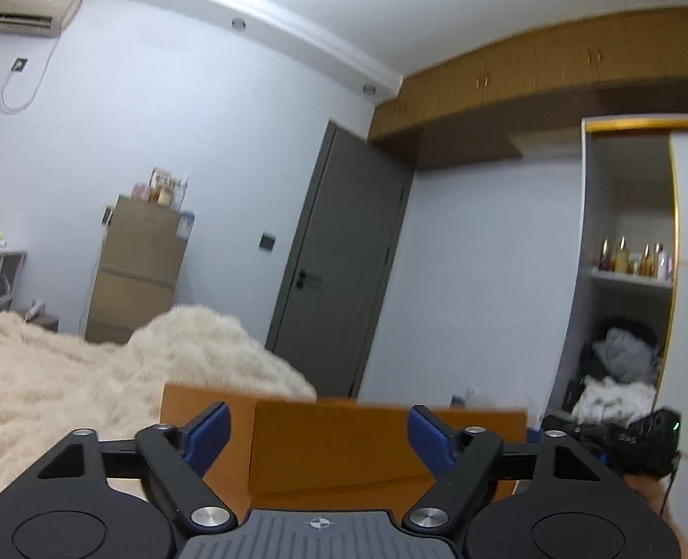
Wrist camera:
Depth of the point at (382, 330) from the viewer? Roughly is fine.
225 cm
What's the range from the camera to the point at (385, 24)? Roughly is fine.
163 cm
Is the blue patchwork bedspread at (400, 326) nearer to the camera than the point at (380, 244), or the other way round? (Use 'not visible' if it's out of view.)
not visible
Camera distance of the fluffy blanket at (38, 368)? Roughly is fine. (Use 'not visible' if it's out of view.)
55 cm
